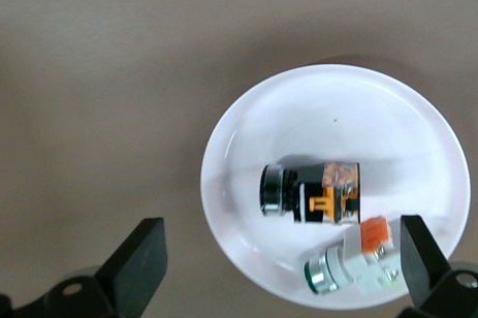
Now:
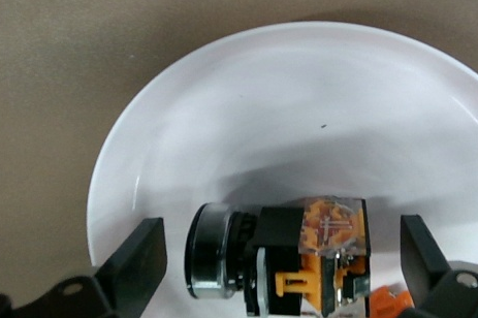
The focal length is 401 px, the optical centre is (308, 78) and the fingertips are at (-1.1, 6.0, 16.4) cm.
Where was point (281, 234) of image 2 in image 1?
[312, 178]
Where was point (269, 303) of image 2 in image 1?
[306, 215]
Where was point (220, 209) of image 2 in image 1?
[276, 167]
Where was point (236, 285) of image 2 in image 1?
[287, 207]
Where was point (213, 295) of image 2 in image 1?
[275, 214]
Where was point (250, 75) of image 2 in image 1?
[293, 92]
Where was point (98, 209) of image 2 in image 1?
[206, 168]
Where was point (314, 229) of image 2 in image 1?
[330, 176]
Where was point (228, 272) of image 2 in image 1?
[283, 200]
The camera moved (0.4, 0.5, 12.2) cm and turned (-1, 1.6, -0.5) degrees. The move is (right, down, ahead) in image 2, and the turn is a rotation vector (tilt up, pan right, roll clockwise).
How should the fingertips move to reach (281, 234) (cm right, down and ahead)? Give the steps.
In image 1: (312, 178)
Lens distortion: small
Without the rotation = (312, 178) rotated by (1, -1.6, 0.5) degrees = (300, 171)
Disparity in y = 171 - 234 = -63 px
Pixels from centre = 171 - 78 = 93 px
Depth = (focal length * move down - pixels from centre * move ahead) / disparity = (401 * 0.5 - 93 * 12.2) / (-63) = (200.5 - 1134.6) / (-63) = -934.1 / (-63) = 14.8 cm
Right of the camera = (x - centre x) * depth / focal length = (281 - 308) * 14.8 / 401 = -1.0 cm
Down from the camera = (y - centre y) * depth / focal length = (234 - 78) * 14.8 / 401 = 5.8 cm
From the fingertips = (right, down, depth) - fingertips = (-1.0, 5.8, 14.8) - (-1.1, 6.0, 16.4) = (0.1, -0.2, -1.6) cm
Would closing now pinch that exact spot? yes
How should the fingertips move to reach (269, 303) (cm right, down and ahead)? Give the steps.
In image 1: (306, 215)
Lens distortion: small
Without the rotation = (306, 215) rotated by (1, -1.6, 0.5) degrees = (294, 207)
Disparity in y = 207 - 303 = -96 px
Pixels from centre = 207 - 78 = 129 px
Depth = (focal length * move down - pixels from centre * move ahead) / disparity = (401 * 0.5 - 129 * 12.2) / (-96) = (200.5 - 1573.8) / (-96) = -1373.3 / (-96) = 14.3 cm
Right of the camera = (x - centre x) * depth / focal length = (269 - 308) * 14.3 / 401 = -1.4 cm
Down from the camera = (y - centre y) * depth / focal length = (303 - 78) * 14.3 / 401 = 8.0 cm
From the fingertips = (right, down, depth) - fingertips = (-1.4, 8.0, 14.3) - (-1.1, 6.0, 16.4) = (-0.3, 2.0, -2.1) cm
Would closing now pinch that exact spot? no
